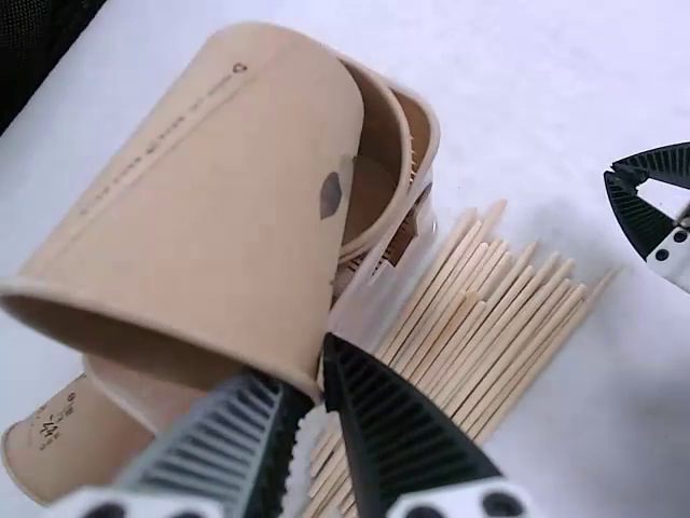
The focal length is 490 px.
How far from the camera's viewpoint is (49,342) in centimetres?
36.4

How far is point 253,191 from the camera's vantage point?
11.4 cm

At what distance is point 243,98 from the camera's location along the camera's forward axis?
122 mm

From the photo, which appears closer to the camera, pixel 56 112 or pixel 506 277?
pixel 506 277

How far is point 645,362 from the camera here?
28.0cm

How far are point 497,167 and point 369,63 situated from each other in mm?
114

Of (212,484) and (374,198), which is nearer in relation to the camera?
(212,484)

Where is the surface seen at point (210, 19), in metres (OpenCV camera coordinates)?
(-0.100, -0.180, 0.366)

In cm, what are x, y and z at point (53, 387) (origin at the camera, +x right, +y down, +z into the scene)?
(-21.4, 9.4, 36.0)

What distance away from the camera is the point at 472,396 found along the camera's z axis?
0.967 feet

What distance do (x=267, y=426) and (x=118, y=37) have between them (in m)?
0.39

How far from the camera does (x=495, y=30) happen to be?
320mm

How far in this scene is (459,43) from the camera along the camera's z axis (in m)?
0.32

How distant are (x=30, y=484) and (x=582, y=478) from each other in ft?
1.01

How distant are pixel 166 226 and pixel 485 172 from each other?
0.821 feet

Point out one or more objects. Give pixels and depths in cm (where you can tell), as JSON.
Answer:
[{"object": "brown paper cup", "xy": [204, 204], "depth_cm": 10.7}, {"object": "chopsticks", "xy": [485, 324], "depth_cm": 29.8}, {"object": "clear basket", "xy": [378, 281]}]

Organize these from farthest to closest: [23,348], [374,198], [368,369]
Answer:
[23,348] → [374,198] → [368,369]

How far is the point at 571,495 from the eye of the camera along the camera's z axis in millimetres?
280
